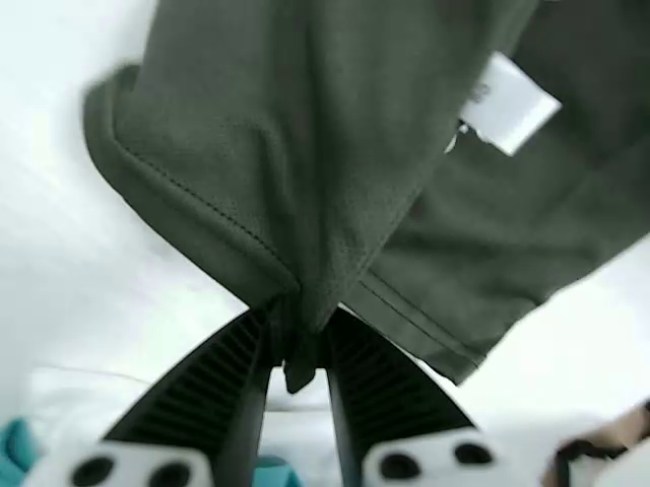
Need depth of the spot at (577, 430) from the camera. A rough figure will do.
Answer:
Estimated at 24 cm.
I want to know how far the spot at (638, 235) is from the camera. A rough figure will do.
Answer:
About 18 cm.
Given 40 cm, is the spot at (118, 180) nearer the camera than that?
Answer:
Yep.
